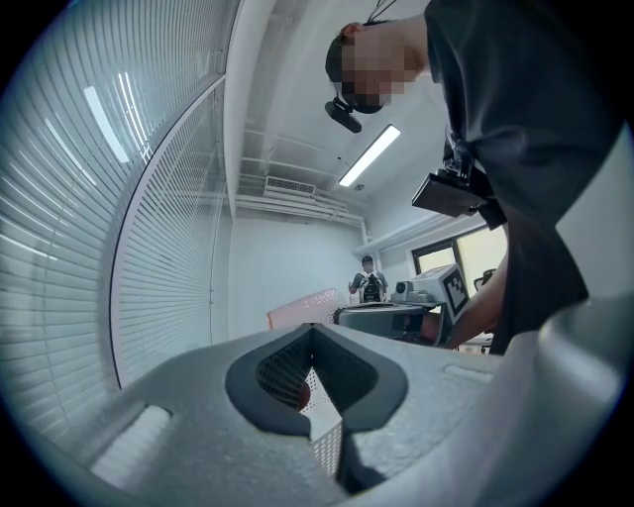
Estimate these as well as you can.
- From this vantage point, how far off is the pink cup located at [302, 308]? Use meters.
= 0.18
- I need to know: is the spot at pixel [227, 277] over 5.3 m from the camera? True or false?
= false
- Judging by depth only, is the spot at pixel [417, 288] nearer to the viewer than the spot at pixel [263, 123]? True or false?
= true
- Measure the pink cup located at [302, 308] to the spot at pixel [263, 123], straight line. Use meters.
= 2.57
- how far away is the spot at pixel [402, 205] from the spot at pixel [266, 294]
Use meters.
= 3.13
